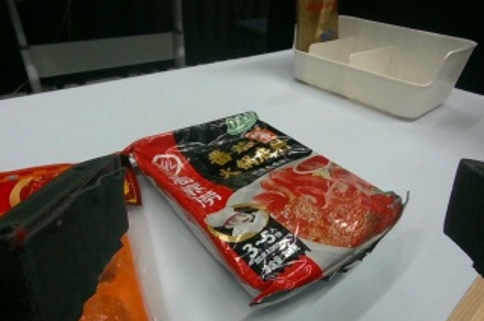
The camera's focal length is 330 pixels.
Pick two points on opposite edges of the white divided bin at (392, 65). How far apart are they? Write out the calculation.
Real size ≈ 23.3 cm
Edge pixels: (294, 51), (455, 82)
Size in pixels = sqrt((455 - 294)^2 + (82 - 51)^2) = 164 px
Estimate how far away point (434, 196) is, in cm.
30.1
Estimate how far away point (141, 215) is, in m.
0.26
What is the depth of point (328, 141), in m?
0.38
